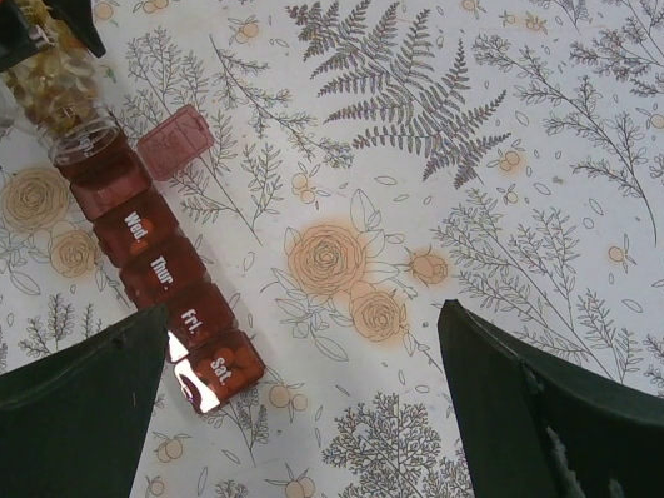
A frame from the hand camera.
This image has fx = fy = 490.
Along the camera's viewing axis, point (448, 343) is 143 millimetres out.
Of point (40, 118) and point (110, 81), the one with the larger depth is point (110, 81).
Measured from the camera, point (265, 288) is 268 millimetres away.
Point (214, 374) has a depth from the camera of 233 millimetres.
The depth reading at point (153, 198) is 252 millimetres.
